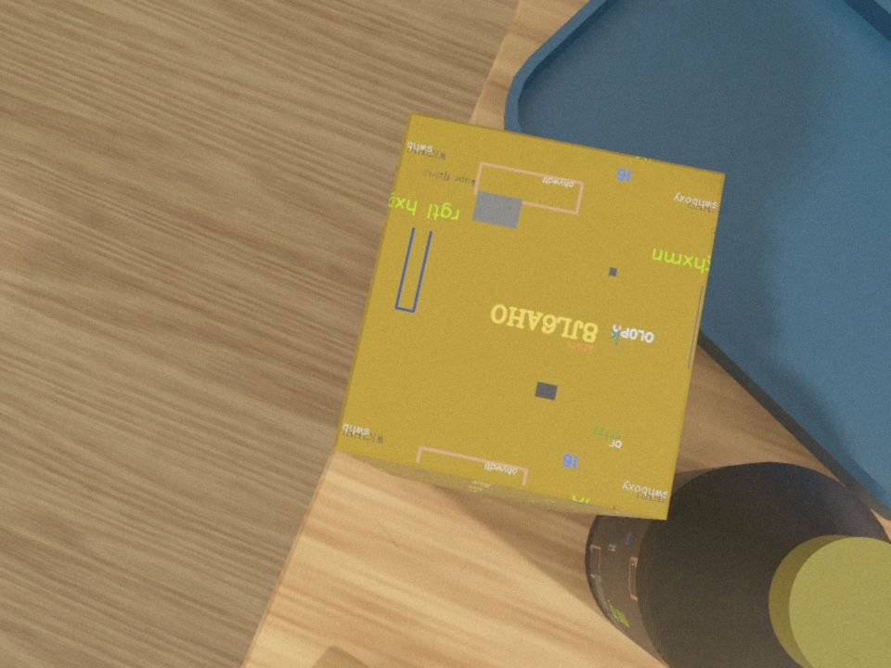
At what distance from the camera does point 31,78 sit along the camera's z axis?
1187 mm

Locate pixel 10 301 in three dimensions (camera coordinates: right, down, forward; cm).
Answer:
(-50.3, -3.8, 114.1)

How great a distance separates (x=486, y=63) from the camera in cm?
118.5

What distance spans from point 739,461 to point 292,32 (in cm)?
96.0

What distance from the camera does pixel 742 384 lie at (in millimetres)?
383

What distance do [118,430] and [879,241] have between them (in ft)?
3.000

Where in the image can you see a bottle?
(749,572)

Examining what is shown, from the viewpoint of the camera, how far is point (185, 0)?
3.945 ft

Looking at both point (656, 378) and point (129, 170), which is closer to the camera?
point (656, 378)

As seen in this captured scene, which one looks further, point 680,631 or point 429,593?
point 429,593

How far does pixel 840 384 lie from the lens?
0.383m

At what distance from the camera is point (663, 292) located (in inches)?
7.63

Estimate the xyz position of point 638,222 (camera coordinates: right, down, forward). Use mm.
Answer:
(38, -22, 196)

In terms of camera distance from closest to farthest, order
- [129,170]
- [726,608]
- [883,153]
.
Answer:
[726,608]
[883,153]
[129,170]

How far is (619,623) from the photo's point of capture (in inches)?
12.94

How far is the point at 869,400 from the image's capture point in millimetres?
382

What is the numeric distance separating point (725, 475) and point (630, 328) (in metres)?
0.081

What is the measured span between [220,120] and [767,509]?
1045 mm
